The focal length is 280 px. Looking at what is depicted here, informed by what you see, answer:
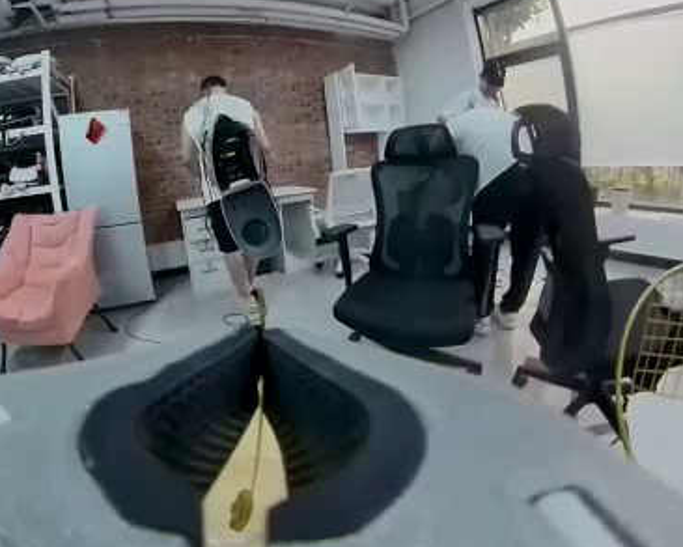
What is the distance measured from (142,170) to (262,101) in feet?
4.853

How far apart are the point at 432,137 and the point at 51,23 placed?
10.561 ft

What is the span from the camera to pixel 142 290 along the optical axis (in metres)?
1.966

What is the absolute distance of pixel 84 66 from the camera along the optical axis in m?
1.389

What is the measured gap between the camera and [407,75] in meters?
3.345

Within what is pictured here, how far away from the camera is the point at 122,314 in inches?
72.98

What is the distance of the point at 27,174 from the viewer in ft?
3.638

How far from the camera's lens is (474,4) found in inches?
94.29

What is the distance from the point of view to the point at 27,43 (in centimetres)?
92.5

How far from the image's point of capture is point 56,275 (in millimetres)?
1007

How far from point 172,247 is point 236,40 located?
234.6cm

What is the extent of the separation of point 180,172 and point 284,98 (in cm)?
143.6

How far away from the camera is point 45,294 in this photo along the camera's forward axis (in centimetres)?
110.6

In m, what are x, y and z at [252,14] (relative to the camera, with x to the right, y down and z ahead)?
(-0.711, -2.489, 1.892)

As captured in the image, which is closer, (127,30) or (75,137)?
(75,137)

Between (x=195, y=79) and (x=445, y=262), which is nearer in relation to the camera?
(x=445, y=262)

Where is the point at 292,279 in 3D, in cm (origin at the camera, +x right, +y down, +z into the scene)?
(-43.7, 5.9, 257.8)

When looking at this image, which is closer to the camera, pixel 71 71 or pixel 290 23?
pixel 71 71

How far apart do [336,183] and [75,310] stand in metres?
2.030

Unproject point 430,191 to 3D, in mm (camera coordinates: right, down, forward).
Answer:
(432, -368, 1339)

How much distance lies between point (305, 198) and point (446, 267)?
1.561 meters
